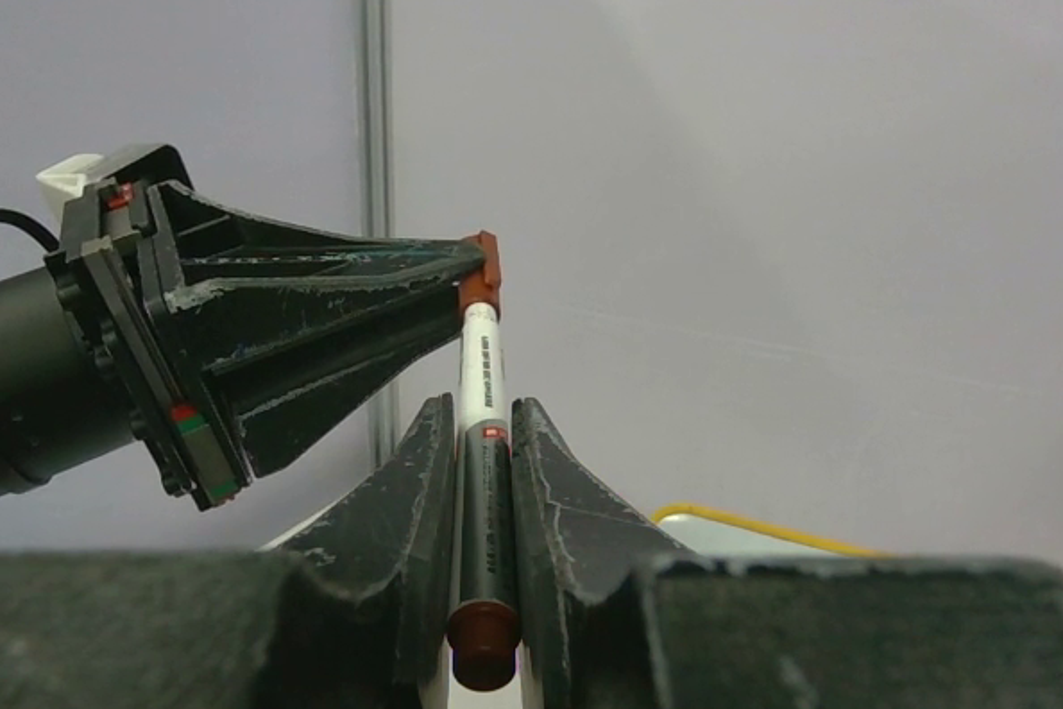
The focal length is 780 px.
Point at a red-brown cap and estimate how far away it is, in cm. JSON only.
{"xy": [484, 623], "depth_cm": 10.1}
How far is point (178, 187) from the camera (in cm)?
24.6
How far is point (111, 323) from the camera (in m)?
0.184
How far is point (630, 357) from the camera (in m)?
0.832
